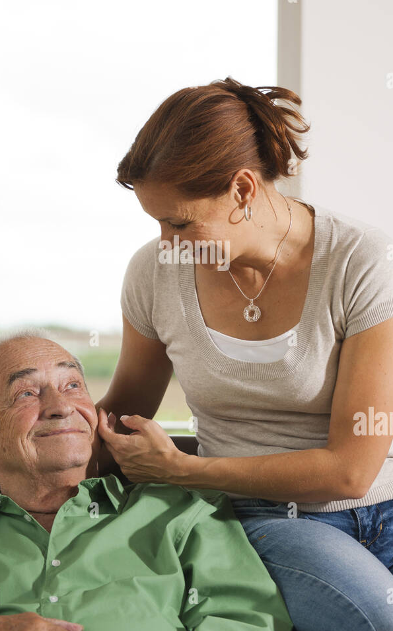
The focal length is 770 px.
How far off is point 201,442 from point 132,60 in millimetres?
1564

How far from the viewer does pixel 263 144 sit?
160 centimetres

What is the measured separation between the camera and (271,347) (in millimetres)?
1624

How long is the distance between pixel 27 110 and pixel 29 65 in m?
0.16

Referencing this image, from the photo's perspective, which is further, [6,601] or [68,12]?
[68,12]

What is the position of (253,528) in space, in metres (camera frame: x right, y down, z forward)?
(0.11, 0.43, 1.58)

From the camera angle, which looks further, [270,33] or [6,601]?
[270,33]

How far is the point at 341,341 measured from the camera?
5.26ft

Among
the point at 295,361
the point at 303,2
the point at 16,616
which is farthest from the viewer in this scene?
the point at 303,2

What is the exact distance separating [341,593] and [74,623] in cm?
47

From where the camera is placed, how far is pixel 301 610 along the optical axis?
1.42 metres

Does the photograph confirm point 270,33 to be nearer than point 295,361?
No

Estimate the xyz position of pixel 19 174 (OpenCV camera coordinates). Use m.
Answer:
(-0.63, -0.50, 2.74)

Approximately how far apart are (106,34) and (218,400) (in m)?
1.63

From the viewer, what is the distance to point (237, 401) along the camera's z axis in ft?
5.42

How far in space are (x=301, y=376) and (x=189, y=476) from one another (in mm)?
303

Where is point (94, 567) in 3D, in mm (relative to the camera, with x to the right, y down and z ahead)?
(-191, 470, 1458)

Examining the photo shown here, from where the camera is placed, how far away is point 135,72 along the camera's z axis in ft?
8.99

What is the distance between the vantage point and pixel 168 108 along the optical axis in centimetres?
156

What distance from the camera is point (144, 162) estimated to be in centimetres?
154

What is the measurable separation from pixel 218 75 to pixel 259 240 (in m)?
1.33

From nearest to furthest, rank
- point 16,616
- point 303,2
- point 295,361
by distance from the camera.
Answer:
1. point 16,616
2. point 295,361
3. point 303,2

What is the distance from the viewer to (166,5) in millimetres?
2726
